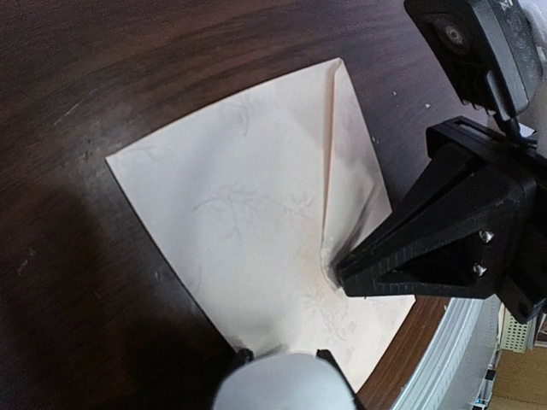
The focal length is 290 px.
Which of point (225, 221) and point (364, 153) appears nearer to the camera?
point (225, 221)

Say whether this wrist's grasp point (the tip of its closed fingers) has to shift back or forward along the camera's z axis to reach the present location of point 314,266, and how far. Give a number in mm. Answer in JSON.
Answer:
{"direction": "forward", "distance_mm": 23}

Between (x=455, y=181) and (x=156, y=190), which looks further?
(x=455, y=181)

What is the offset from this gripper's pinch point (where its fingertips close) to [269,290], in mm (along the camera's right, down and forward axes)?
(-5, -25, 9)

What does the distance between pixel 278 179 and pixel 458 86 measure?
0.08 metres

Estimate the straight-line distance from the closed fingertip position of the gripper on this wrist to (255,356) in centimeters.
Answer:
1.2

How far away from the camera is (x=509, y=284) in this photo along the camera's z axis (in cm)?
10.3

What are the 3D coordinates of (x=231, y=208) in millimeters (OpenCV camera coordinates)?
(-16, -2, 93)

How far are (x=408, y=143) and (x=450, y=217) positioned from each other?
0.321 ft

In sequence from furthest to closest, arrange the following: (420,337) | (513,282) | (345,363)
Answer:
(420,337)
(345,363)
(513,282)

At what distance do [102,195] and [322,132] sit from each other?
9.0 cm

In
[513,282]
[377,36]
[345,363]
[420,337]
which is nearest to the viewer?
[513,282]

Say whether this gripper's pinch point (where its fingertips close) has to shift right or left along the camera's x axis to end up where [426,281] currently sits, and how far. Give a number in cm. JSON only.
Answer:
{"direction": "right", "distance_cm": 6.5}

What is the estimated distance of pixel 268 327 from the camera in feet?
0.33

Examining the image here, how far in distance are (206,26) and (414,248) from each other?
11.2 cm

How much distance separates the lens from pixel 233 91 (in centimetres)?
9.3

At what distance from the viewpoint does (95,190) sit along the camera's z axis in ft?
0.22

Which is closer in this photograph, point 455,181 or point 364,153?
point 455,181

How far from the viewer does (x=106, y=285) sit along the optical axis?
0.07 meters

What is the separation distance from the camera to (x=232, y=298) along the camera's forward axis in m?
0.09

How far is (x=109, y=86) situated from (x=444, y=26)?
106mm

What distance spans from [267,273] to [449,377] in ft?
1.03

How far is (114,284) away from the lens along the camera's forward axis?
69 mm

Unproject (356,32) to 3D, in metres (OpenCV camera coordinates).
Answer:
(0.045, -0.107, 0.142)

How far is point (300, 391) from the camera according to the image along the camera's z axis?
0.07m

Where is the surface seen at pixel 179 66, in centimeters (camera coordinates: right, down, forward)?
(-3.2, -4.7, 8.0)

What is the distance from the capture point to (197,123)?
0.09 metres
